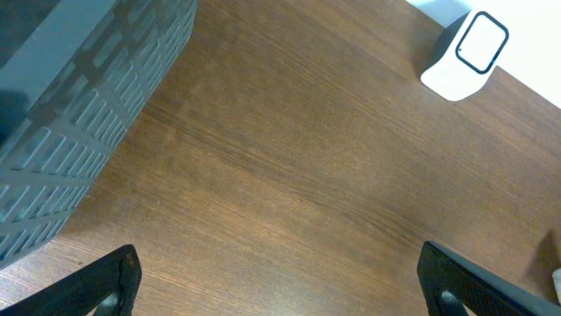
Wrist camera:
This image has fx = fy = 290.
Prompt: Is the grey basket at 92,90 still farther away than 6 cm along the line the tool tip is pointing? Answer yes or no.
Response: Yes

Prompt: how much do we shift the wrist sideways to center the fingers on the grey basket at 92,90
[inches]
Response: 4.9 in to the left

